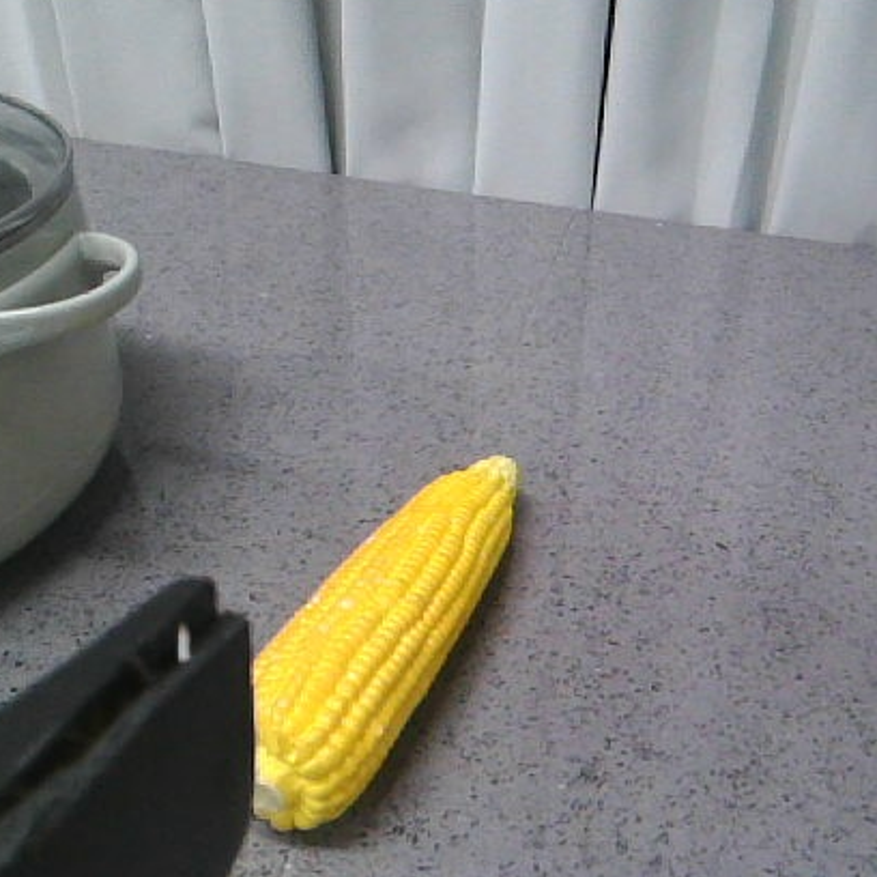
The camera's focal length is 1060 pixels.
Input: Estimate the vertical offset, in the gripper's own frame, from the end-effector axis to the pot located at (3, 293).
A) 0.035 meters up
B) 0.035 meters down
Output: B) 0.035 meters down
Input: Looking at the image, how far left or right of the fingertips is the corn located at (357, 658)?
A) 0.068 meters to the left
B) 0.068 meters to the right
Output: A) 0.068 meters to the left
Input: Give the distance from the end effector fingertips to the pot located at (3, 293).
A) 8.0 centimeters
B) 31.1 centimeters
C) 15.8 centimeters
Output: B) 31.1 centimeters
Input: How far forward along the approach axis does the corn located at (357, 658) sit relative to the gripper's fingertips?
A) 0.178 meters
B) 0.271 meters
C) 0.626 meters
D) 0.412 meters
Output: A) 0.178 meters
